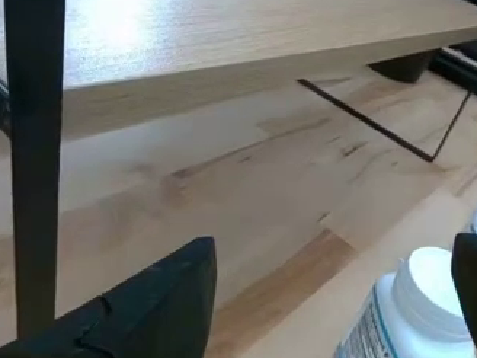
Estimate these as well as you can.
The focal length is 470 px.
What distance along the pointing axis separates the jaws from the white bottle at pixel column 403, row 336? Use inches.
around 2.5 in
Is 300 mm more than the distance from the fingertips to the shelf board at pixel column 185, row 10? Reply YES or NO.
YES
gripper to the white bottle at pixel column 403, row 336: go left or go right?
right
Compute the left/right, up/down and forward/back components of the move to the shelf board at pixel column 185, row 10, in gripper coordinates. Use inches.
left 1.9 in, up 2.1 in, forward 3.2 in
